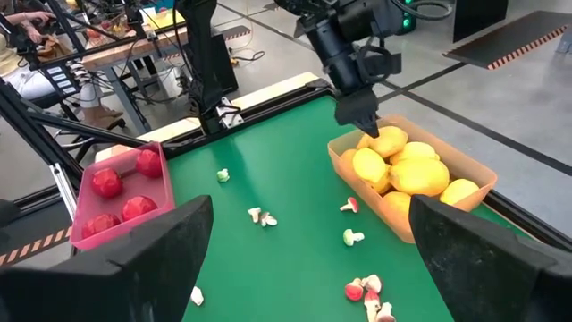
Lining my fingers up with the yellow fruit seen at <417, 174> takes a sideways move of 0.217 m to the right.
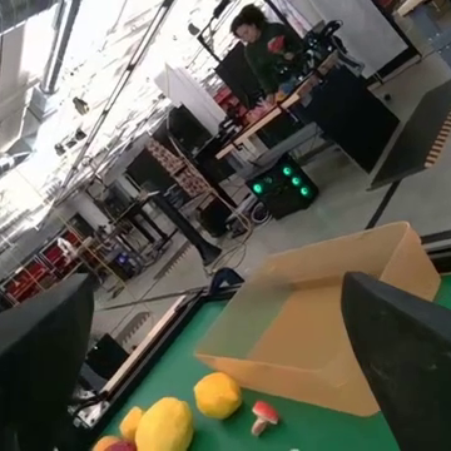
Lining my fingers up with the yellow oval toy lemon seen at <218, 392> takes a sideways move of 0.037 m to the right.
